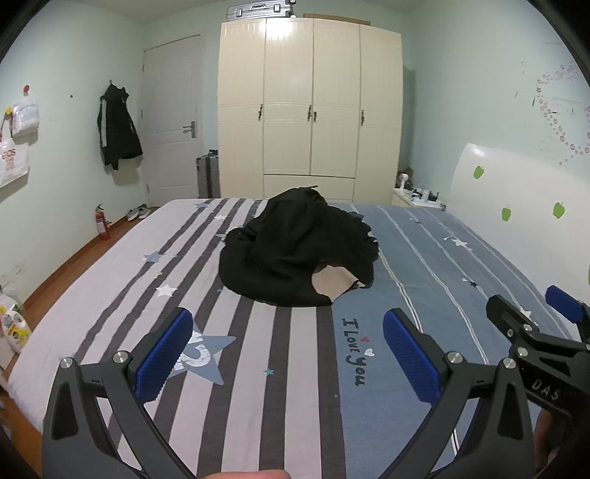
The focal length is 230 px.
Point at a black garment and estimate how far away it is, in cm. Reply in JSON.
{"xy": [295, 254], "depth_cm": 74.4}
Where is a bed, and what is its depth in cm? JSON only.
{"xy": [111, 295], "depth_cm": 58.5}
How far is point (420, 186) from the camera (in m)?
2.18
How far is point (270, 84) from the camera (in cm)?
169.4
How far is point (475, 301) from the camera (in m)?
0.60
